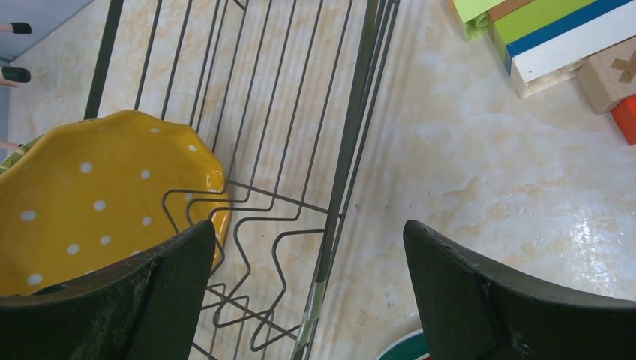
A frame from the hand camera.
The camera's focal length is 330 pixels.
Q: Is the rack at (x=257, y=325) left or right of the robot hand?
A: Left.
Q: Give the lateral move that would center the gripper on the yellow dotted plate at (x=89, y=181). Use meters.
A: Left 0.158 meters.
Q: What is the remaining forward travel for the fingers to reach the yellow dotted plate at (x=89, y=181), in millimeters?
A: Approx. 67 millimeters.
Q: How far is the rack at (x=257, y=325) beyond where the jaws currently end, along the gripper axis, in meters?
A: Approx. 0.016 meters.
